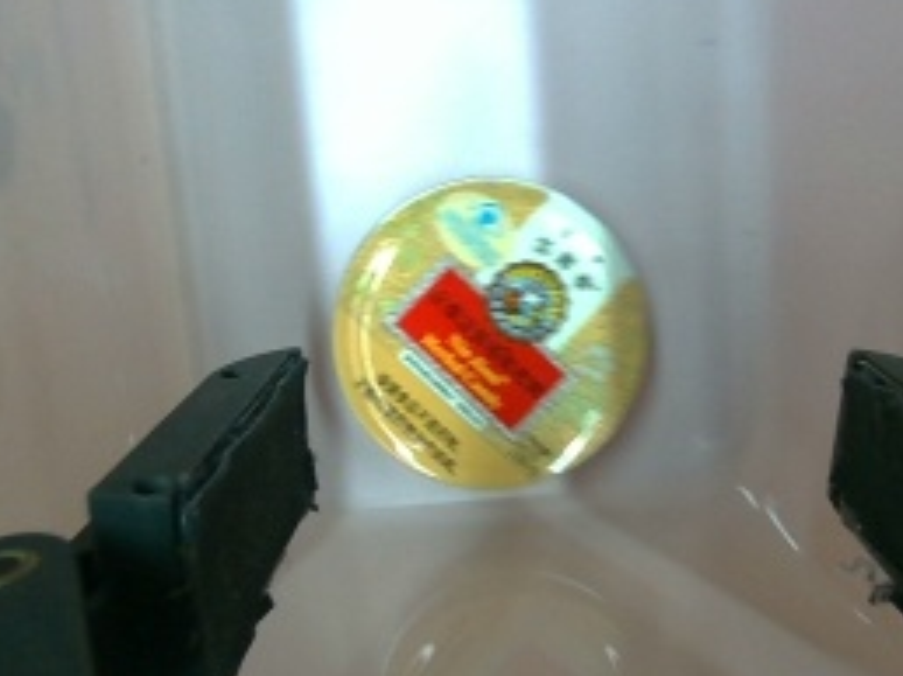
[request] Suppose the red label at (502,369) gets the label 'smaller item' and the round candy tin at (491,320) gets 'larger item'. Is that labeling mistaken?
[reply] No
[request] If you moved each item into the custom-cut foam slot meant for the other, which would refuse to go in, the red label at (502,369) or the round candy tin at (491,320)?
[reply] The round candy tin
